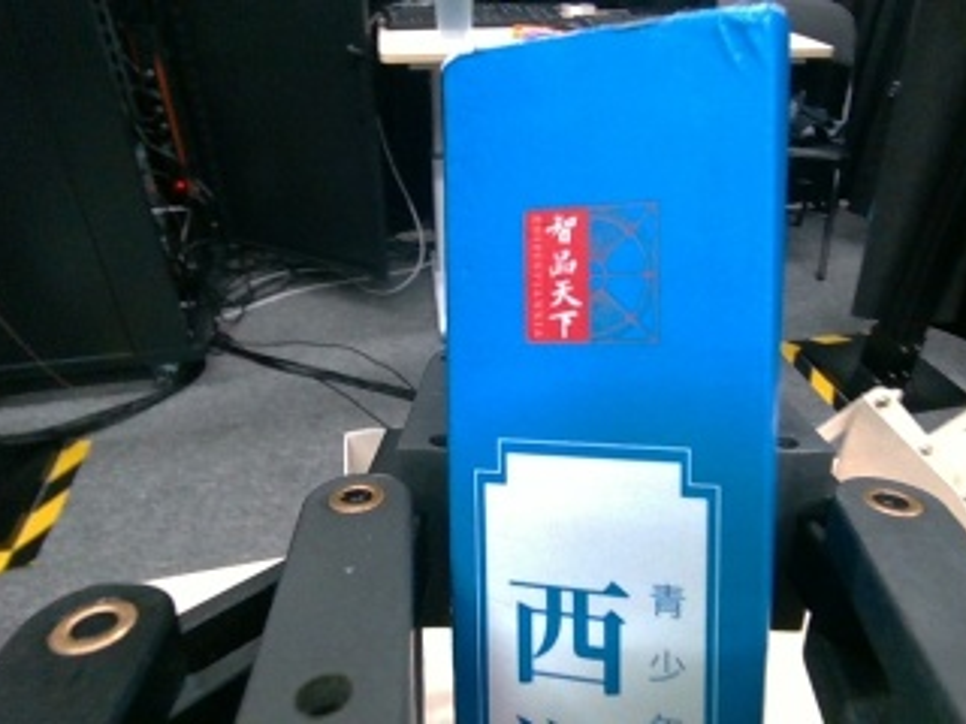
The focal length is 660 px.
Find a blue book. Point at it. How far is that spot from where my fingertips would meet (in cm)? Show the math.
Where the fingertips would meet: pixel (586, 399), depth ≈ 11.2 cm
Blue book: pixel (611, 375), depth ≈ 6.8 cm
Forward = object depth − fingertip depth = 6.8 − 11.2 = -4.4 cm
Right of the fingertips ≈ -0.2 cm
Down from the fingertips ≈ -0.5 cm
Total distance = √(forward² + right² + down²) = √((-4.4)² + (-0.2)² + (-0.5)²) = 4.4 cm
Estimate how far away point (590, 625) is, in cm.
7.2
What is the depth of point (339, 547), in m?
0.067
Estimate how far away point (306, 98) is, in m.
1.592
